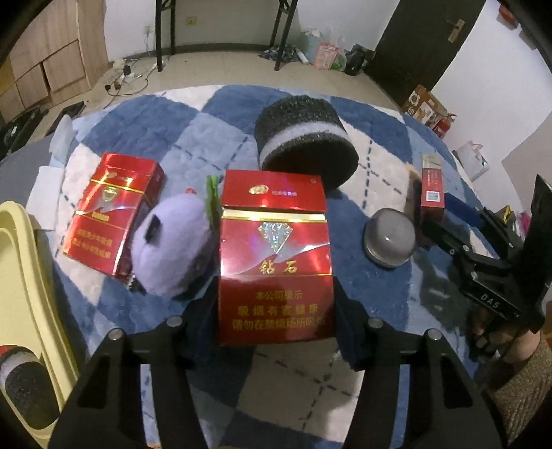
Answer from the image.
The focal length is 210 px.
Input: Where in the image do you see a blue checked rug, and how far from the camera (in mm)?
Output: [193, 138], 167 mm
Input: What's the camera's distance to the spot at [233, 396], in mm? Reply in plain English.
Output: The depth is 108 mm.
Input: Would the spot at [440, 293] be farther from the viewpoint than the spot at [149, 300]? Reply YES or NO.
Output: YES
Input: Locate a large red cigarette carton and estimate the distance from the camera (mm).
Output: [273, 262], 97 mm
